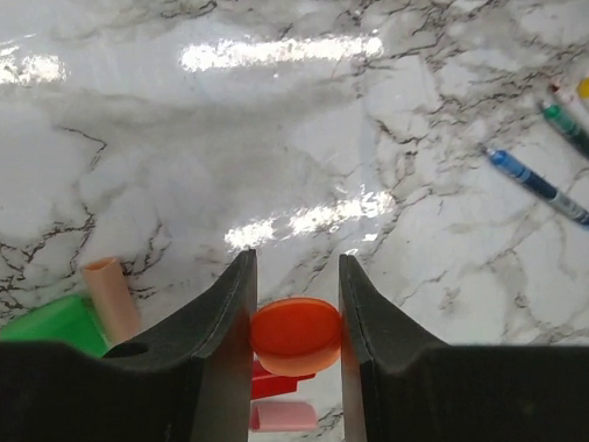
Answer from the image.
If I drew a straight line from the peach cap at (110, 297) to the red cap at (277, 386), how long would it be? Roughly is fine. 81 mm
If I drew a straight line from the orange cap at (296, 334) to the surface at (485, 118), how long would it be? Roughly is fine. 178 mm
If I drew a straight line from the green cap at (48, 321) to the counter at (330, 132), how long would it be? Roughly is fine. 130 mm
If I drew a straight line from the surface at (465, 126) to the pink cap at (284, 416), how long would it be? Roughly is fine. 171 mm
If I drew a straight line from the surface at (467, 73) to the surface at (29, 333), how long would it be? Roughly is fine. 221 mm
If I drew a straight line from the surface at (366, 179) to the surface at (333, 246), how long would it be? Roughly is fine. 35 mm
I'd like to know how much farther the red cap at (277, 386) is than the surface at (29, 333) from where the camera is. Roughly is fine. 46 mm
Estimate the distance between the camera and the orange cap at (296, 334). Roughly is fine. 121 mm
